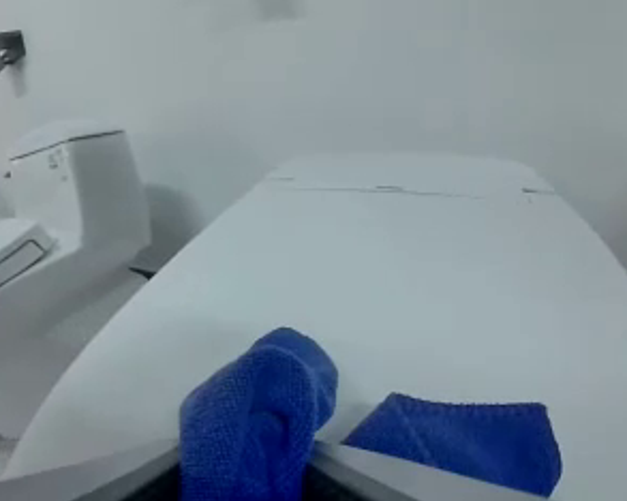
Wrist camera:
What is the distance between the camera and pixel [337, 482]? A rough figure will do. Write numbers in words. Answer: Seven centimetres.
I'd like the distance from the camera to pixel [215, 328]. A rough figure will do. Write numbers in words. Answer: Nineteen centimetres.
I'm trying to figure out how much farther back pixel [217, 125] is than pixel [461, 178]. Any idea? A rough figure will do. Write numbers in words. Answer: Thirty-four centimetres.
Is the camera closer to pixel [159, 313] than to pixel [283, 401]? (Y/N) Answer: N.
